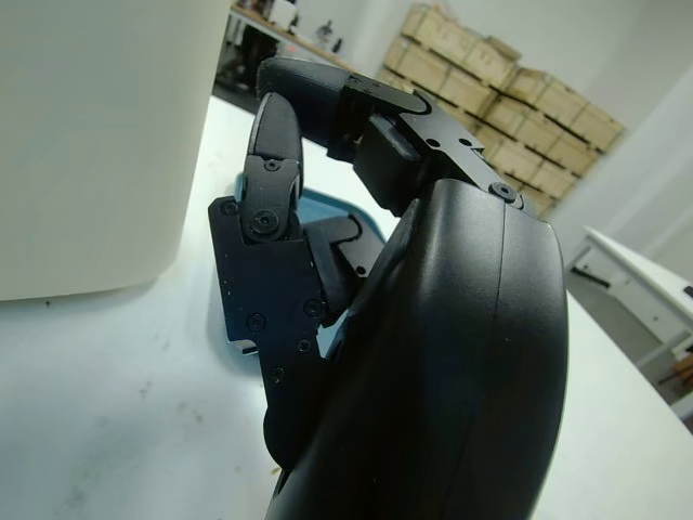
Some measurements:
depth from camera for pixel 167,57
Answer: about 5.1 inches
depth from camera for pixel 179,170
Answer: about 6.6 inches
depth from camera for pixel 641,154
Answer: about 105.5 inches
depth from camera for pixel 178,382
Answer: about 7.0 inches
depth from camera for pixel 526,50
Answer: about 108.1 inches
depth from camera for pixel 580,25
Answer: about 105.6 inches
